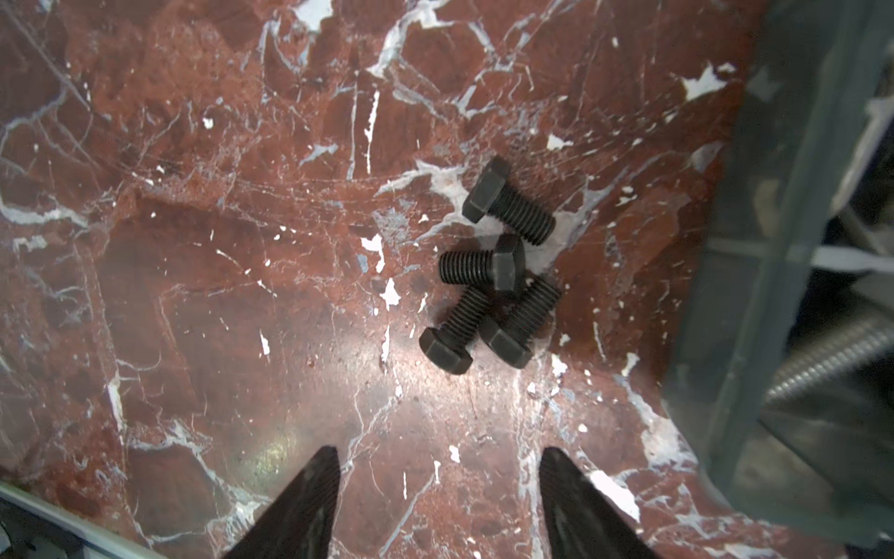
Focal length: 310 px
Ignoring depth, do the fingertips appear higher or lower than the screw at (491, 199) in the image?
lower
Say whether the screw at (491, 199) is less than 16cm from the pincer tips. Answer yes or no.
yes
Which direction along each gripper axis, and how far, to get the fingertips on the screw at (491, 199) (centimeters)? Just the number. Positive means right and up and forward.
+1.9, +6.2, +5.1
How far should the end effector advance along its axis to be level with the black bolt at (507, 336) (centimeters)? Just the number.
3.7
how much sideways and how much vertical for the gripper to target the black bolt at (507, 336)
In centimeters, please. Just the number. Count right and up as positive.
+2.6, +1.6
